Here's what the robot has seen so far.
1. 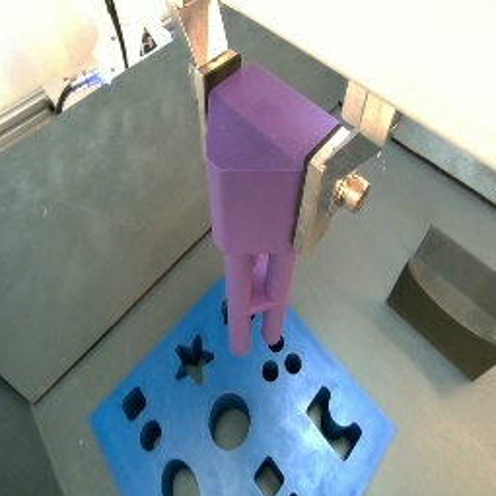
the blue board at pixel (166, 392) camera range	32.1 centimeters
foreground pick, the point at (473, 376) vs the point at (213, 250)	the point at (473, 376)
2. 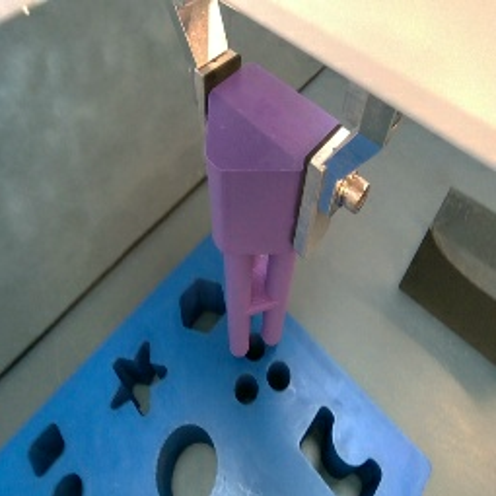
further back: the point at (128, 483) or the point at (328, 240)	the point at (328, 240)
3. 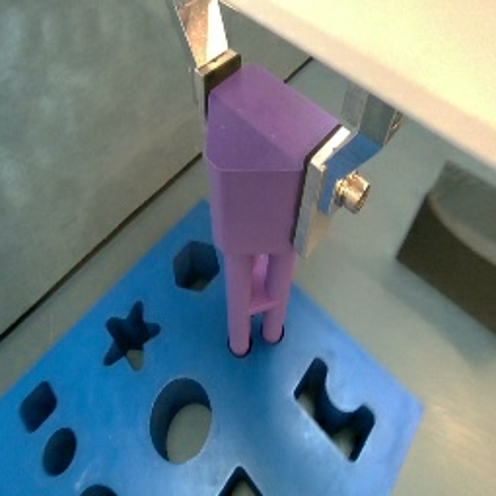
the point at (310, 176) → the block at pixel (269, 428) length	13.8 centimeters
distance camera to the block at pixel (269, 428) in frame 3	19.8 centimeters
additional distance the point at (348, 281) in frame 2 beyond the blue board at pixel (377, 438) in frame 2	11.6 centimeters
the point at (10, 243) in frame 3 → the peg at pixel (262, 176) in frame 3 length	29.1 centimeters
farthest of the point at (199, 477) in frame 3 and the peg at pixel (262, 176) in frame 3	the point at (199, 477) in frame 3
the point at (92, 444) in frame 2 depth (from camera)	21.2 centimeters
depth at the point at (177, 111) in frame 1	44.1 centimeters
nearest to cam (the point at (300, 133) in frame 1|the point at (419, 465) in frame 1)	the point at (300, 133) in frame 1
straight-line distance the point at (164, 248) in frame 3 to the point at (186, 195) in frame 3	11.0 centimeters
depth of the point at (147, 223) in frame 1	42.6 centimeters
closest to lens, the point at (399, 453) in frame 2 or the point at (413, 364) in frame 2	the point at (399, 453) in frame 2
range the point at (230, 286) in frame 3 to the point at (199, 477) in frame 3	9.5 centimeters
